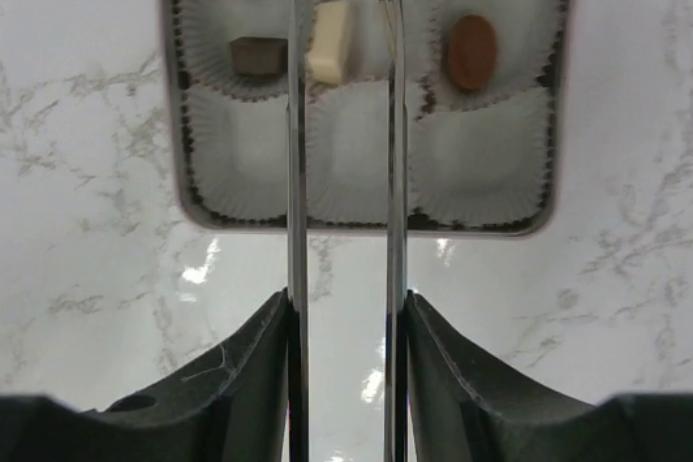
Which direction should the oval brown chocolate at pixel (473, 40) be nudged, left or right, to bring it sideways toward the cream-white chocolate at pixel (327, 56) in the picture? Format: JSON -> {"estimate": "left"}
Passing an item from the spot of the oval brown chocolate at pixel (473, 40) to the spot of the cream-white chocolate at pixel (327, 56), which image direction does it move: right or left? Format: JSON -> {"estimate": "left"}
